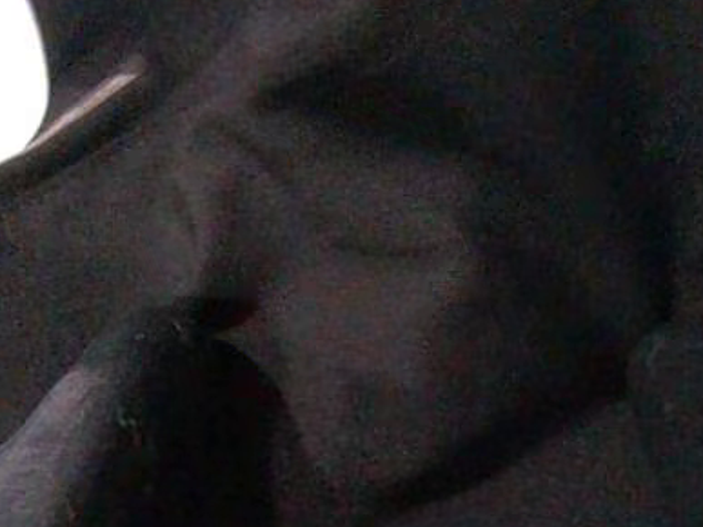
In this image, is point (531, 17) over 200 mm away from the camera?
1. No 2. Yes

1

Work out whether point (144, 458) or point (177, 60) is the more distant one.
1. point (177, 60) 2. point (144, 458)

1

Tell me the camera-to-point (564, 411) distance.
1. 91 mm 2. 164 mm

1

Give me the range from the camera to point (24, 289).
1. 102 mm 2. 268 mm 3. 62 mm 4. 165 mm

1

